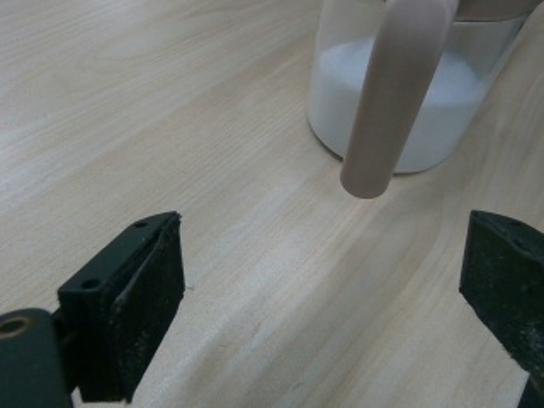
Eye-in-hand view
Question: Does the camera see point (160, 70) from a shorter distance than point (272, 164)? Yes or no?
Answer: No.

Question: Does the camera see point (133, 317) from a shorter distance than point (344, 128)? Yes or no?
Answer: Yes.

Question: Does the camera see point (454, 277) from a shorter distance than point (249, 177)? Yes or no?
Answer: Yes.

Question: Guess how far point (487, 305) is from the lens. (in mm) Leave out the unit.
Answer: 80

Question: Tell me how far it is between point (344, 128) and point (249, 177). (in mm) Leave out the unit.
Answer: 48

